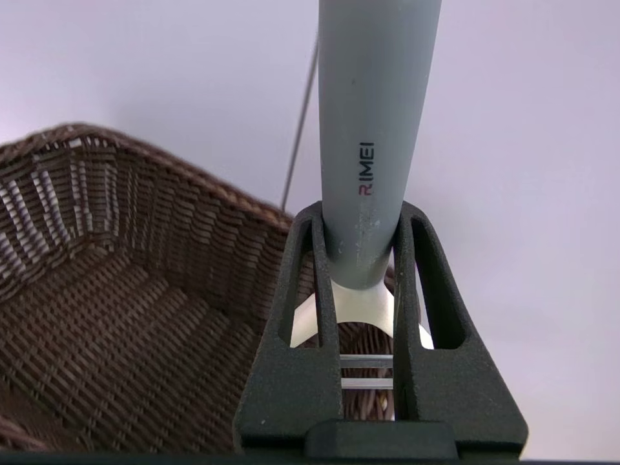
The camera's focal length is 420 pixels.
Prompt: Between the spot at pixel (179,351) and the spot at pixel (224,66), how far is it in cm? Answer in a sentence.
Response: A string stretched from the spot at pixel (224,66) to the spot at pixel (179,351) would measure 20.0 cm.

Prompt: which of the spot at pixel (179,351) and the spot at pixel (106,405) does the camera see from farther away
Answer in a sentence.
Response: Ranking the spot at pixel (179,351) and the spot at pixel (106,405) by depth, the farther comes out as the spot at pixel (179,351).

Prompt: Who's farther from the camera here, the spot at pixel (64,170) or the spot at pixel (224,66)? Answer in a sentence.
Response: From the camera's viewpoint, the farther of the spot at pixel (64,170) and the spot at pixel (224,66) is the spot at pixel (64,170).

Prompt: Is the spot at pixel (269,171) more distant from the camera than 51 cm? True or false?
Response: False.

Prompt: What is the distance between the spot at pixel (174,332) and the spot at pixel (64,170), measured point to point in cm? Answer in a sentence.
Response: The spot at pixel (174,332) and the spot at pixel (64,170) sit about 15.0 cm from each other.

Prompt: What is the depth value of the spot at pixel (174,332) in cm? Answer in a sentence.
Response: The spot at pixel (174,332) appears at a camera distance of 31.8 cm.

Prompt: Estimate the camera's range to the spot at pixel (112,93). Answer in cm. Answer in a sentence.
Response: The depth at the spot at pixel (112,93) is 32.7 cm.

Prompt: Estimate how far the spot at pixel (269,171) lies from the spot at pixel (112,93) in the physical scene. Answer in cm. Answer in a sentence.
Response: Taking depth into account, the spot at pixel (112,93) and the spot at pixel (269,171) are 14.7 cm apart.

